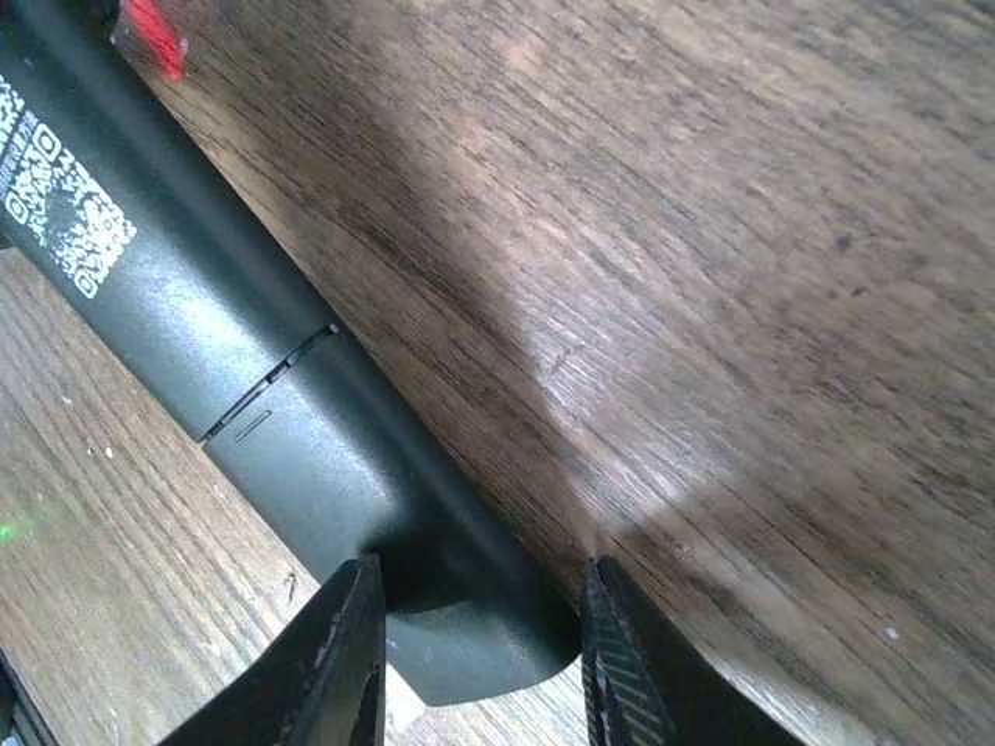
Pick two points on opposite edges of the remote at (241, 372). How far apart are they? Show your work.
True size ≈ 3.0 cm
Opposite edges: (181, 423), (325, 301)
Size in the image = √((325 - 181)² + (423 - 301)²) = 189 px
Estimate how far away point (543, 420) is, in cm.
9.6
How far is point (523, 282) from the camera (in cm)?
9.3
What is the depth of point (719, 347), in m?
0.08
